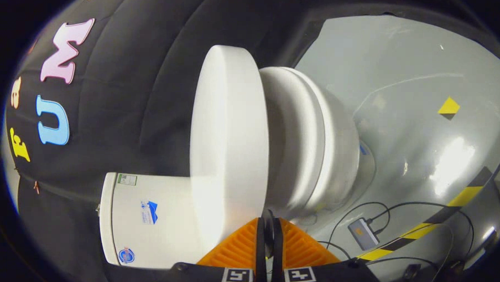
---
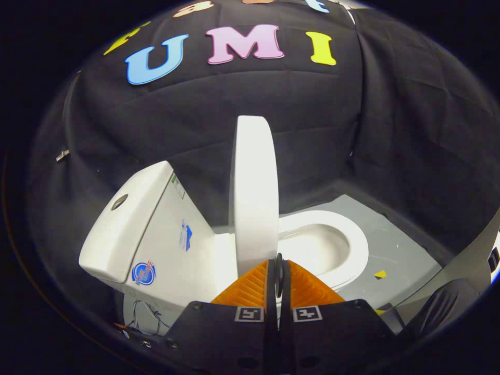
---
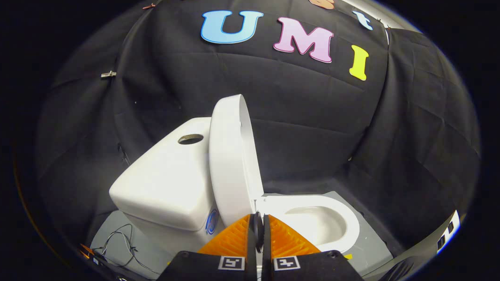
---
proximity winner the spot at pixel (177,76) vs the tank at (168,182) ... The tank at (168,182).
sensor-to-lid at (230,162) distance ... 12.9 cm.
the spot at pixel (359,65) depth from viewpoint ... 68.6 cm.
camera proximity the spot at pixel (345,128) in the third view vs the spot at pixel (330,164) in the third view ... The spot at pixel (345,128) in the third view.
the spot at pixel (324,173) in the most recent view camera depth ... 105.8 cm.
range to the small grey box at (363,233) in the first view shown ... 38.3 cm.
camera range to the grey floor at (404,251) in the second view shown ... 64.5 cm.
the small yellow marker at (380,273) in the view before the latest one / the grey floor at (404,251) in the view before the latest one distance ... 26.9 cm.
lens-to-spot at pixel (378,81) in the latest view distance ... 74.9 cm.
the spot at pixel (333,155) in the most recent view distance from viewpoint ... 97.9 cm.
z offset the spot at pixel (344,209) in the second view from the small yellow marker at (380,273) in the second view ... 45.7 cm.
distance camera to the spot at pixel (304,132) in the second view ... 81.1 cm.
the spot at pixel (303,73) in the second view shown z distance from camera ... 61.0 cm.
